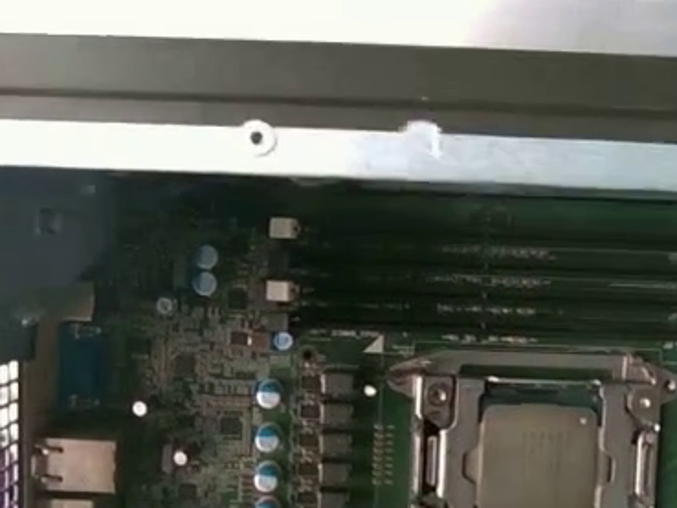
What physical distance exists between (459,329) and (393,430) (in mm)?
43

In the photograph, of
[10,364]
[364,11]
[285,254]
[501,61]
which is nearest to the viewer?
[501,61]

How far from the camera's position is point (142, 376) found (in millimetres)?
257

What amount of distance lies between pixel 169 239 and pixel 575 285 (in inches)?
5.62

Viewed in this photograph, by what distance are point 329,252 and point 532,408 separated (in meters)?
0.09

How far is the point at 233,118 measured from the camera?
104 mm

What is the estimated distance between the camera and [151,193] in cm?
25.5

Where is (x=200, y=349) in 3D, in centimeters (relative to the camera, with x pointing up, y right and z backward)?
(-3.4, -4.9, -25.7)

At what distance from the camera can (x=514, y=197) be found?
25.2cm

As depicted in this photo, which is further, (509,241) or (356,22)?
(356,22)

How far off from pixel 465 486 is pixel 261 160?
0.592 feet

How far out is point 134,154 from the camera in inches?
4.11

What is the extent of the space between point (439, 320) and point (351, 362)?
3.4cm

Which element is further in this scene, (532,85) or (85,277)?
(85,277)

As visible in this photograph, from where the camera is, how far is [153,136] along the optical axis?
0.10m

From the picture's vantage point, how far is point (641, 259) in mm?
251

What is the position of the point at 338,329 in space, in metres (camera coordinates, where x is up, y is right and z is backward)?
(-0.026, 0.000, -0.254)

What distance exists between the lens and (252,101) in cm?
10.4

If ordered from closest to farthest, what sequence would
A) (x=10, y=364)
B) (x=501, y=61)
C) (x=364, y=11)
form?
(x=501, y=61) < (x=10, y=364) < (x=364, y=11)

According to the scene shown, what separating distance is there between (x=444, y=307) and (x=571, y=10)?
0.13m

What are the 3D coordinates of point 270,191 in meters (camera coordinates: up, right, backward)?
(0.022, -0.024, -0.254)

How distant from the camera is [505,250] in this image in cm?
25.3
